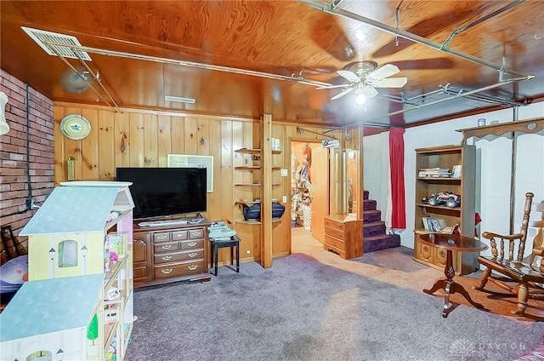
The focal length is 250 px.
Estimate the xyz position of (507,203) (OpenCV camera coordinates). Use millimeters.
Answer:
(3318, 317, 3555)

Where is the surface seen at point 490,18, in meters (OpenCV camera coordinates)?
(1.33, -0.98, 1.53)

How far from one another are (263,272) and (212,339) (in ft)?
5.07

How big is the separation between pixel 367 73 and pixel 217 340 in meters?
2.60

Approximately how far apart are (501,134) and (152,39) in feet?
14.2

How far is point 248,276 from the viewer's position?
3.59 m

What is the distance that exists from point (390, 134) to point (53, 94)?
5.20 meters

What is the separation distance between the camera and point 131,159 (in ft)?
11.6

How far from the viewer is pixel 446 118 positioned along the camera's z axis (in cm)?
429

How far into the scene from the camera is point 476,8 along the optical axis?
1.48 meters

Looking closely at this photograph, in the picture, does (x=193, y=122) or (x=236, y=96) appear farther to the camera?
(x=193, y=122)

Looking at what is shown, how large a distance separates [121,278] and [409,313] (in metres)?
2.74

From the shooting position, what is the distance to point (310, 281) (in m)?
3.42

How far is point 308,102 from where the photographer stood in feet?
10.7

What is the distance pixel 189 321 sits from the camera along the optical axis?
249cm

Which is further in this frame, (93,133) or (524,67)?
(93,133)

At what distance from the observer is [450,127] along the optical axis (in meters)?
4.30

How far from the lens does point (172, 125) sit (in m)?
3.74

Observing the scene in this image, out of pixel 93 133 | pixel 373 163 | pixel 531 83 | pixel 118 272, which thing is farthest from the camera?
pixel 373 163

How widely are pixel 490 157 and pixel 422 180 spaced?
0.97 metres

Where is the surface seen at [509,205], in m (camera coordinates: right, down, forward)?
(3.31, 0.35, 3.52)

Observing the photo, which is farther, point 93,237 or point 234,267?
point 234,267

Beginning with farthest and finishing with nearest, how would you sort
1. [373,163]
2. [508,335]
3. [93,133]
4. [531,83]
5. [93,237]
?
[373,163] > [93,133] > [531,83] > [508,335] > [93,237]
